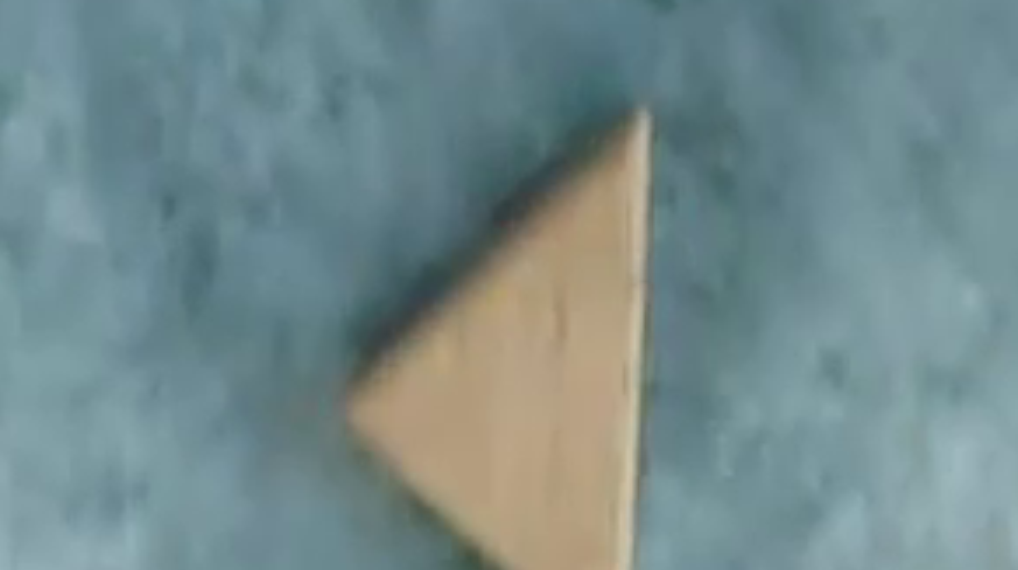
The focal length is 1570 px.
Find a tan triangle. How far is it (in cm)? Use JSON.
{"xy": [505, 403], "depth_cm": 13.0}
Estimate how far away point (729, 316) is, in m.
0.136
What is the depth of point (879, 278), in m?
0.135
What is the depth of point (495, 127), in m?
0.131
